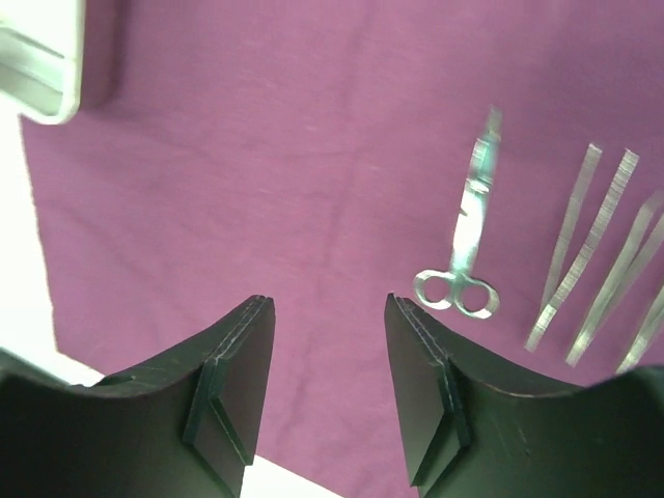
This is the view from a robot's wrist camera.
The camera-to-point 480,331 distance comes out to 28cm.
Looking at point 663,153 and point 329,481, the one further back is point 329,481.
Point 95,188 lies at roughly 36cm from the camera.
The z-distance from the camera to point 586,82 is 21cm.
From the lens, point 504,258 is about 26cm away.
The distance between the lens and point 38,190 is 39cm.
